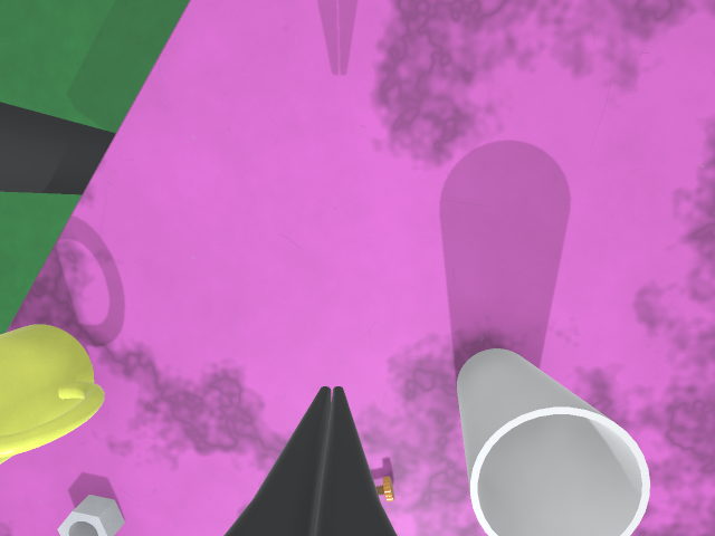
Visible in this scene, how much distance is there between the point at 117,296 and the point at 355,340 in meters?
0.158

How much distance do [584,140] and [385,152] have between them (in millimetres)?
114

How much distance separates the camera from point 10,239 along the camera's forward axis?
1022 millimetres

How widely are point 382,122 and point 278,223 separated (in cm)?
8.7

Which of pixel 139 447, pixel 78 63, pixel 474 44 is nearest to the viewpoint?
pixel 474 44

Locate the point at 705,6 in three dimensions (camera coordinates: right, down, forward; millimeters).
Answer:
(188, -141, 227)

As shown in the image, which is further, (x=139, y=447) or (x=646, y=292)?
(x=139, y=447)

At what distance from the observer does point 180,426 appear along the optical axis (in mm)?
285

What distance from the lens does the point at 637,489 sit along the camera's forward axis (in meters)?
0.168

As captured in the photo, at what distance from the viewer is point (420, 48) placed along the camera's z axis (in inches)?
9.44

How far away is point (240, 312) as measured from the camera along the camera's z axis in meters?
0.270

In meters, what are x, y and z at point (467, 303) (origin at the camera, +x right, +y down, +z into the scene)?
(0.068, 0.022, 0.259)

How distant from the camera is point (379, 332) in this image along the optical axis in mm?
266

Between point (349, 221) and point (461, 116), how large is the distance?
90mm

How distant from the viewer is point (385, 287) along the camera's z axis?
26.1 cm

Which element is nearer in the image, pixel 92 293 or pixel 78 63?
pixel 92 293

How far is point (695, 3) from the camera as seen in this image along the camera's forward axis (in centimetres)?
22.7

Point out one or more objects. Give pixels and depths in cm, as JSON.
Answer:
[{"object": "nut", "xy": [94, 514], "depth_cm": 28.1}, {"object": "bolt", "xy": [387, 489], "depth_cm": 26.7}, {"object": "cup", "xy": [544, 455], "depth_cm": 22.5}]
